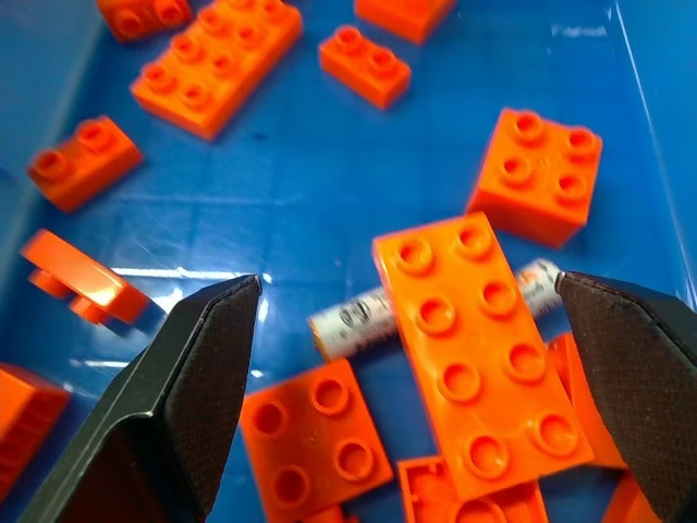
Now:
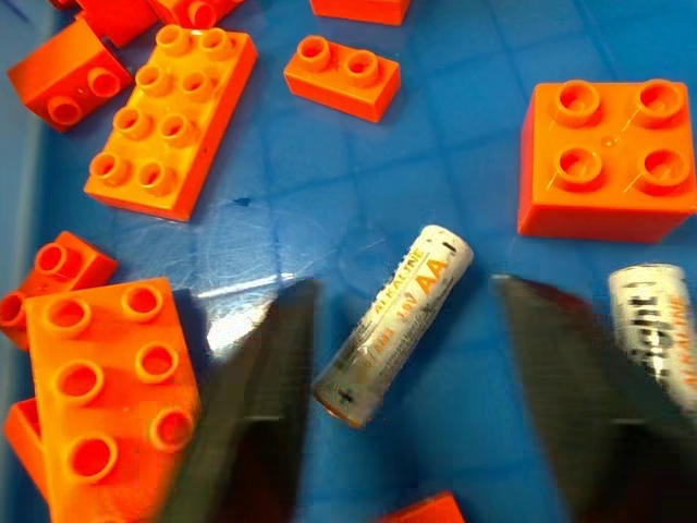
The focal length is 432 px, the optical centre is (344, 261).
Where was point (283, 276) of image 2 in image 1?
[275, 201]
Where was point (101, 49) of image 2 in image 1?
out of view
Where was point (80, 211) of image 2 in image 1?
[119, 108]
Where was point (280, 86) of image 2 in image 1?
[312, 59]
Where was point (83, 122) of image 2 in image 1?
[139, 40]
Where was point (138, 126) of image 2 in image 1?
[191, 53]
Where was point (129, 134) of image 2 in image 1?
[181, 57]
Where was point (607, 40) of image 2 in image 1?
[567, 100]
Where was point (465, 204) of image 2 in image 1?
[431, 185]
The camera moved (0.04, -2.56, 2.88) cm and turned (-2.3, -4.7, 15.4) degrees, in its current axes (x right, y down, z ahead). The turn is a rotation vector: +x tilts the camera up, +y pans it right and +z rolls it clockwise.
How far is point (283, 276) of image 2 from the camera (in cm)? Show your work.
Match in image 1: (275, 201)
Lens distortion: small
Without the rotation = (275, 201) rotated by (2.3, 4.7, -15.4) degrees = (295, 200)
Disparity in y = 200 - 276 = -76 px
Pixels from centre = 200 - 261 = -61 px
Depth = (focal length * move down - pixels from centre * move ahead) / disparity = (432 * (-2.56) - (-61) * 2.88) / (-76) = (-1105.92 - (-175.68)) / (-76) = -930.24 / (-76) = 12.2 cm
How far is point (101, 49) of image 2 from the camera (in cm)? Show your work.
Match in image 1: out of view, so can't triangulate
Depth ≈ 14.0 cm
